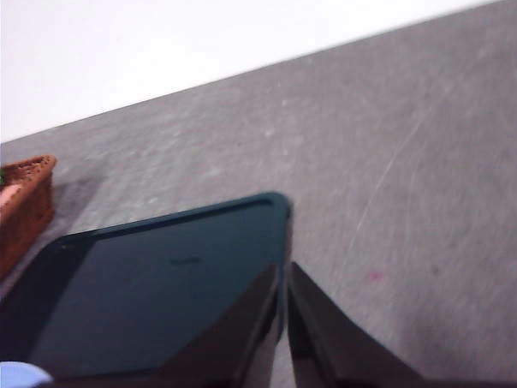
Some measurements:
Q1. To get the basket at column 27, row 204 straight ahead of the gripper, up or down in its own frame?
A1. Down

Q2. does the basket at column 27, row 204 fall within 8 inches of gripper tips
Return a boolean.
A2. False

